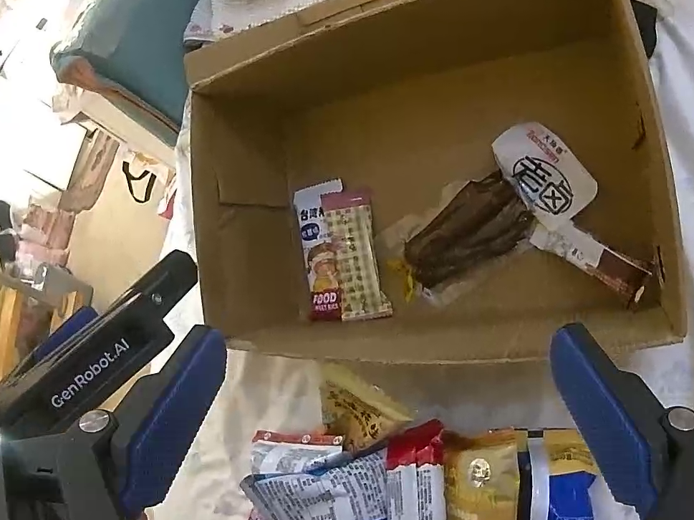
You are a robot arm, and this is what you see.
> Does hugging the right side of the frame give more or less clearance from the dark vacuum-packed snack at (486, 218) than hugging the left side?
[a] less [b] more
[a] less
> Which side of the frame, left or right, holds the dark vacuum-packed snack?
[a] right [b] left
[a] right
